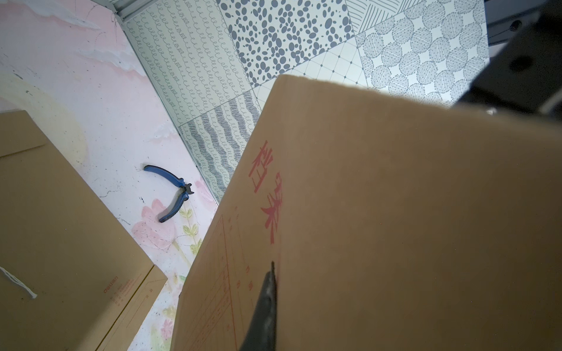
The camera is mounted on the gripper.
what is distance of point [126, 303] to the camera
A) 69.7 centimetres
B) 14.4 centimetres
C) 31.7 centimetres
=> C) 31.7 centimetres
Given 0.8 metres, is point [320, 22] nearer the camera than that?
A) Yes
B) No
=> A) Yes
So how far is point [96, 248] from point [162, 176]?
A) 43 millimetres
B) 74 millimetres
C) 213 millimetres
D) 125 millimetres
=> C) 213 millimetres
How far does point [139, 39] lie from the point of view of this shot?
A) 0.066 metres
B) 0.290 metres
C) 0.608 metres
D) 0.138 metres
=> C) 0.608 metres
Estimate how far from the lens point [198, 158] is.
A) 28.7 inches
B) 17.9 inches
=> A) 28.7 inches
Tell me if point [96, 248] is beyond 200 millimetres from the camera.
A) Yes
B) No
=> A) Yes
